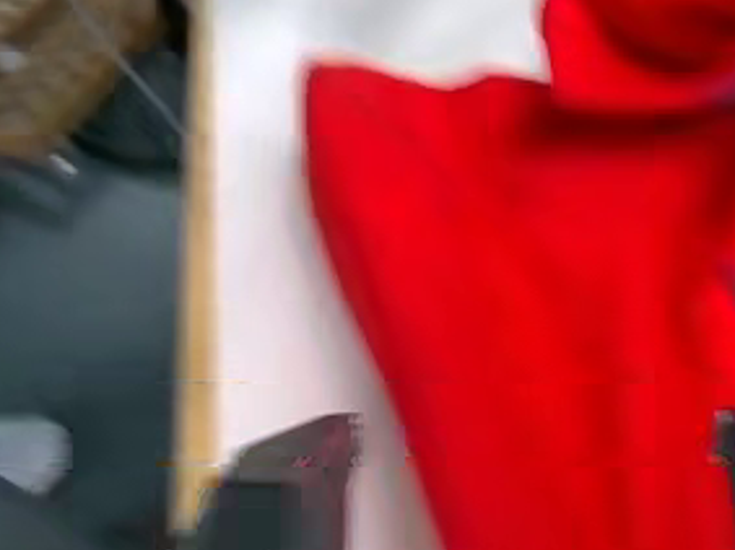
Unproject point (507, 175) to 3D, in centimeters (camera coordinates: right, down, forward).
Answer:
(3.1, -2.1, 22.0)

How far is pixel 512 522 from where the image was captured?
0.158 metres

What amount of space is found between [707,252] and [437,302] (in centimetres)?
5.4

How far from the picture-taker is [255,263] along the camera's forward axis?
22.3cm

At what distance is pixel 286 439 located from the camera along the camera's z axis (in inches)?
3.53

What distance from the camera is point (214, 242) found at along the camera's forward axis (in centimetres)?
22.8

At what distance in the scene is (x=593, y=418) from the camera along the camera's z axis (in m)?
0.173

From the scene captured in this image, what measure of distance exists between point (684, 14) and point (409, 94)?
0.206 feet

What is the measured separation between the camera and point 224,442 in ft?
0.612

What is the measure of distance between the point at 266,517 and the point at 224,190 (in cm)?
17.5

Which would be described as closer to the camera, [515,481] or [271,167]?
[515,481]

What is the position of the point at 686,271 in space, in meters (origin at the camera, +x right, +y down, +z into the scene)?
(0.061, -0.001, 0.190)

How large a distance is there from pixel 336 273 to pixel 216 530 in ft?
0.433

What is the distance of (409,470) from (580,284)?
0.160 ft

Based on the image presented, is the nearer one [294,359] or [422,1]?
[294,359]

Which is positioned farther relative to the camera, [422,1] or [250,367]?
[422,1]

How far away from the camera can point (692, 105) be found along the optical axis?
21.2 cm

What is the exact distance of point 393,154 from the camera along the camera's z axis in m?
0.216

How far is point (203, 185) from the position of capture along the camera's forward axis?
0.244m

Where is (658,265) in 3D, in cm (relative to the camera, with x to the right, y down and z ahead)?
(5.6, -0.2, 19.2)

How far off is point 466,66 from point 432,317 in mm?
109
